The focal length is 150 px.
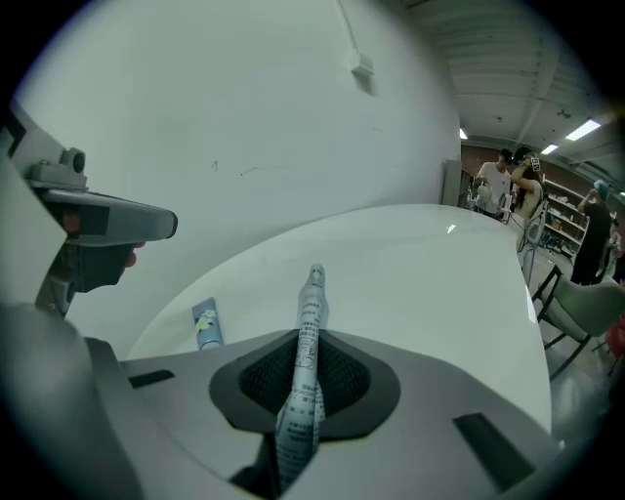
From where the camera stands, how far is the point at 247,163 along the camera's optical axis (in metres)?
0.317

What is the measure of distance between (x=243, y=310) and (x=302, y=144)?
17.07 inches

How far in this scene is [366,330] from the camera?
14.3 centimetres

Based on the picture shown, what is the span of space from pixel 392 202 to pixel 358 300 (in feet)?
2.178

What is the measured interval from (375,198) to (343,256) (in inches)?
17.90

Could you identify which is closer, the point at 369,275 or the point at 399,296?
the point at 399,296

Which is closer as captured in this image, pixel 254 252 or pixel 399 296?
pixel 399 296

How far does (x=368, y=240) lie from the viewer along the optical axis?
1.040 ft

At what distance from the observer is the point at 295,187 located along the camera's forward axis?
1.320ft

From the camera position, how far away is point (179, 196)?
26.5cm

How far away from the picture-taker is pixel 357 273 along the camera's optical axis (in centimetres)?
22.6

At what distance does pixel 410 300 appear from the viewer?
0.166 meters

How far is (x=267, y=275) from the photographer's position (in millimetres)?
250

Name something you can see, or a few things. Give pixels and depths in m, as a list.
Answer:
- tube [311,312]: 0.103 m

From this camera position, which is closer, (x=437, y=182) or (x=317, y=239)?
(x=317, y=239)

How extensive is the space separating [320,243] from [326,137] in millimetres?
343

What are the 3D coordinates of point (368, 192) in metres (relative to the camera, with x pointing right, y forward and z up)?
(0.240, 0.552, 0.259)

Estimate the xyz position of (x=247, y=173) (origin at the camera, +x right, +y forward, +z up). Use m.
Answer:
(-0.156, 0.326, 0.209)
